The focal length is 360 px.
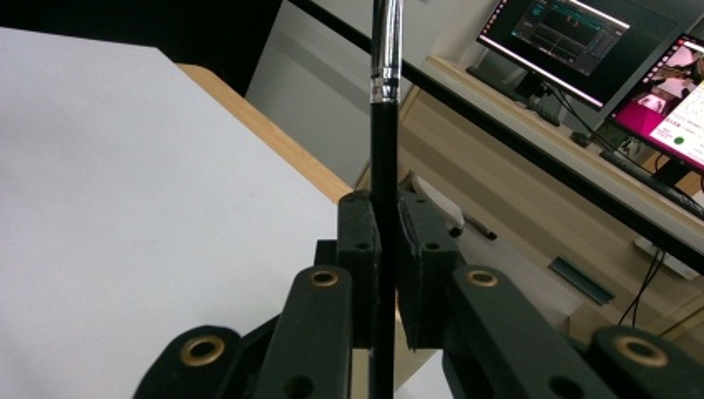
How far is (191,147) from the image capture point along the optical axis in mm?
414

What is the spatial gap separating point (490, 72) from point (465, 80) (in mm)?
746

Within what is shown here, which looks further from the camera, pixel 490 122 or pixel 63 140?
pixel 490 122

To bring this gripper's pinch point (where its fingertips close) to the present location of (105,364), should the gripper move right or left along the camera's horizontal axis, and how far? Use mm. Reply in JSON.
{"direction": "left", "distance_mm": 150}

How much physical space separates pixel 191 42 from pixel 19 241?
4.689 feet

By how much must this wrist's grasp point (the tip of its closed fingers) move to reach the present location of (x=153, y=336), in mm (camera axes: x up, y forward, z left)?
(-82, 118, 136)

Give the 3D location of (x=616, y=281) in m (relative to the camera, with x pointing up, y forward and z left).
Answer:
(-0.271, 1.176, -0.873)

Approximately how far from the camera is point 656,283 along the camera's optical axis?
111.0 centimetres

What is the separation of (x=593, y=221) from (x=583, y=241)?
0.08 m

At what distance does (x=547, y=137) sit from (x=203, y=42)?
4.398ft

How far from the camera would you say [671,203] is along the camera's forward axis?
1.14m

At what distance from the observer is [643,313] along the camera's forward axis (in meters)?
1.15

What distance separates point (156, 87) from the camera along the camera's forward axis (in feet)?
1.60

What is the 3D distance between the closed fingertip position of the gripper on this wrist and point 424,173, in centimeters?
140.0

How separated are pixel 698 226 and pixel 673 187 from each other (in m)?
0.49

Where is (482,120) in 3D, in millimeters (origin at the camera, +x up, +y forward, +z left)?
(223, 1021, -371)

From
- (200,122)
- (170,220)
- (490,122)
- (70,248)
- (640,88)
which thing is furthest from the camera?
(640,88)

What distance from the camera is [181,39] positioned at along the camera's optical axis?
4.624 feet

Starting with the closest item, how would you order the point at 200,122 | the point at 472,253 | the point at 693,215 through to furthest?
the point at 200,122 < the point at 693,215 < the point at 472,253

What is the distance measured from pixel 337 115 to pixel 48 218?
1.41m

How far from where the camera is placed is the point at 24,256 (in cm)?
23.3

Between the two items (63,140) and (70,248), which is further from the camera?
(63,140)

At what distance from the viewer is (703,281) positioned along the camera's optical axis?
41.28 inches

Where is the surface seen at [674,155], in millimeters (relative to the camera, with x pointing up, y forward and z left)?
(156, 1276, -1152)

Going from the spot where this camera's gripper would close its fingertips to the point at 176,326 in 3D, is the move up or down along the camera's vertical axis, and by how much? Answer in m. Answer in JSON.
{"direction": "down", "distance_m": 0.079}

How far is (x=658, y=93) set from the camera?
129.6 centimetres

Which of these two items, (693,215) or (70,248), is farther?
(693,215)
